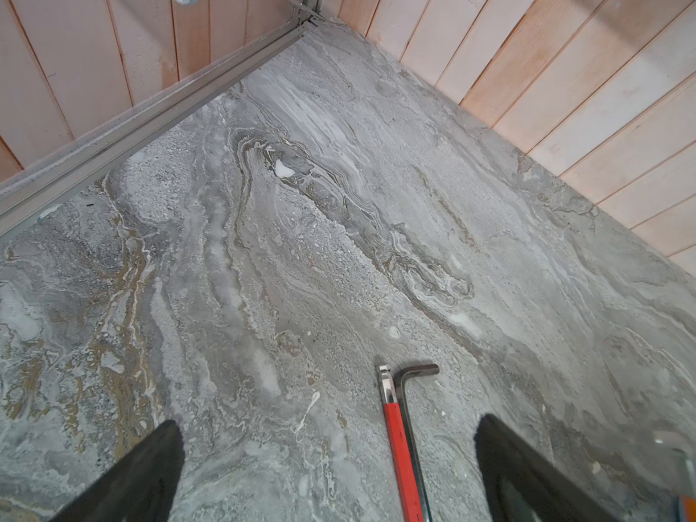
the red-sleeved key at (406,491) side-to-side offset = 5.5 centimeters to the right
end effector to the red-sleeved key at (406,491) axial = 5.7 centimeters
TCP vertical move in camera frame for the red-sleeved key at (406,491) = Down
